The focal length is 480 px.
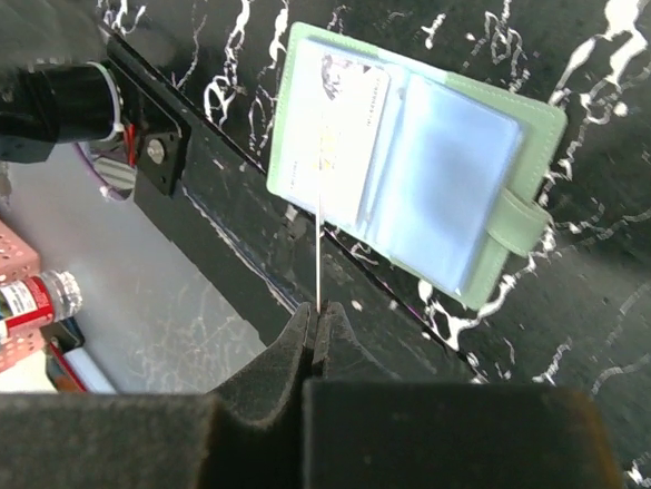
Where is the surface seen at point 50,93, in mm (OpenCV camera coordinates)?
(-202, -111, 362)

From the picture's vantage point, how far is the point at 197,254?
411 millimetres

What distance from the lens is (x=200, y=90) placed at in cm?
35.2

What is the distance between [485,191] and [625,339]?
0.089 meters

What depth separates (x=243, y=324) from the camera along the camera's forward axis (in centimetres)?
39.5

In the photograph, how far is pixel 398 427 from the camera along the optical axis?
0.103 ft

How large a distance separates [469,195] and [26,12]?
0.180 m

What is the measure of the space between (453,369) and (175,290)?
11.13 inches

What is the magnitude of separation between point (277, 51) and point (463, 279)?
17.5 centimetres

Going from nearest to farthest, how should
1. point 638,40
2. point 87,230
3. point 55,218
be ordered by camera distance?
point 638,40 < point 87,230 < point 55,218

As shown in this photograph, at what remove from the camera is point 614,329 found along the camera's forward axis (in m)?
0.206

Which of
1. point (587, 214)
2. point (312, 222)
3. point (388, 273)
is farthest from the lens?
point (312, 222)

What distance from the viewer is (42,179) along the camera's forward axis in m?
0.598

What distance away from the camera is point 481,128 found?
20.9 centimetres

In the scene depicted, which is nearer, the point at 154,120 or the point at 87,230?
the point at 154,120

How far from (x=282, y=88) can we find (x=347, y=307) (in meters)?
0.143

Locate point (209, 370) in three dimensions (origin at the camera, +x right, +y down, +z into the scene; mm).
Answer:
(-108, 118, 455)

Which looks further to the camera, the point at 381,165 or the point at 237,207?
the point at 237,207

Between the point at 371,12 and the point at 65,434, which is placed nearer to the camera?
the point at 65,434

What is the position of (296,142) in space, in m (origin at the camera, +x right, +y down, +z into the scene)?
(-0.017, -0.060, 0.285)

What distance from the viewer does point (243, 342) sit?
1.319ft

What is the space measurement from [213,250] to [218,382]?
5.34 inches

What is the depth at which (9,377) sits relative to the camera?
738mm
